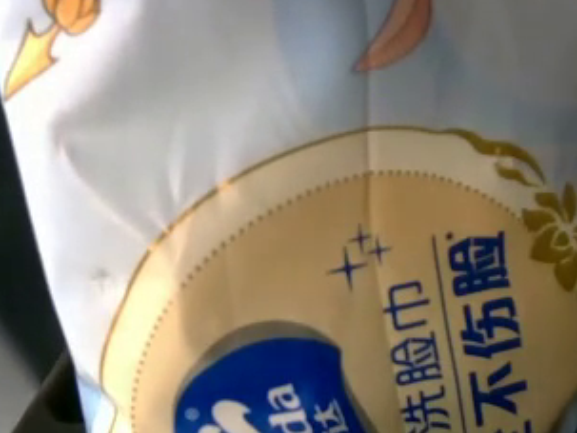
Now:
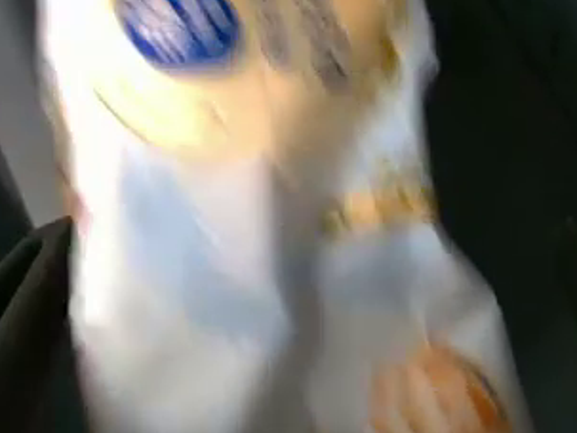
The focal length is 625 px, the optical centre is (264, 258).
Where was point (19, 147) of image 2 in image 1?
out of view
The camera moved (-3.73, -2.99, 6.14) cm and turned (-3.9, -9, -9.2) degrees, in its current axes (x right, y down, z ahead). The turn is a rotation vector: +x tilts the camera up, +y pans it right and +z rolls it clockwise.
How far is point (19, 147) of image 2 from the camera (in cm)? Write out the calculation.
Match in image 1: out of view, so can't triangulate
Depth by eye ≈ 20.8 cm
